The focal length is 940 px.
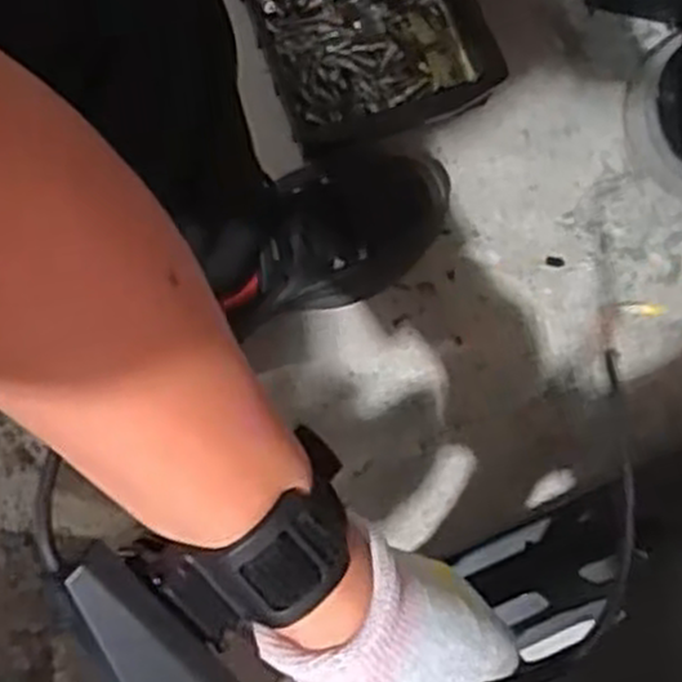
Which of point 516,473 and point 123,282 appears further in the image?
point 516,473

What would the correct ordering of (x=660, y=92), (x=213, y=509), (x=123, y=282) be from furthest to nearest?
(x=660, y=92)
(x=213, y=509)
(x=123, y=282)

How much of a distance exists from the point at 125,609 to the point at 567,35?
650 millimetres

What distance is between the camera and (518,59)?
791 mm

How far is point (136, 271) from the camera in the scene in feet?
0.832

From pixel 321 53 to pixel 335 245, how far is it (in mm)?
177

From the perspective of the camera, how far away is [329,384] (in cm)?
75.5

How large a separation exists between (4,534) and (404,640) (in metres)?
0.478

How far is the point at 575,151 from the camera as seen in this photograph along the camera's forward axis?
31.14 inches

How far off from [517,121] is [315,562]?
1.851 feet

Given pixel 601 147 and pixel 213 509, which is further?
pixel 601 147

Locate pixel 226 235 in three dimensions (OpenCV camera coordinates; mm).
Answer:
(-69, -64, 564)

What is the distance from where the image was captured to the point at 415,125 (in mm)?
742

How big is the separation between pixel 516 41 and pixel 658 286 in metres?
0.235

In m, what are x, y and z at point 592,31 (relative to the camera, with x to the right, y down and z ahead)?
(0.217, -0.267, 0.792)

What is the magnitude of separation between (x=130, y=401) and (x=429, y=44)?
573 mm

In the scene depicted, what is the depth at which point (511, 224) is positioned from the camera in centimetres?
78.1

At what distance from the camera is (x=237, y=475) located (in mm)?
292

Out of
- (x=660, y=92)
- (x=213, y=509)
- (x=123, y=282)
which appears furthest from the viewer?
(x=660, y=92)

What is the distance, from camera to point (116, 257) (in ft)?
0.811

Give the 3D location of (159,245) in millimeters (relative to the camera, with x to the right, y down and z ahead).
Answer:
(-52, -27, 265)

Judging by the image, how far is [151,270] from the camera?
26.0 centimetres

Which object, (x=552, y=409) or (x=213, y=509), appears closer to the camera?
(x=213, y=509)
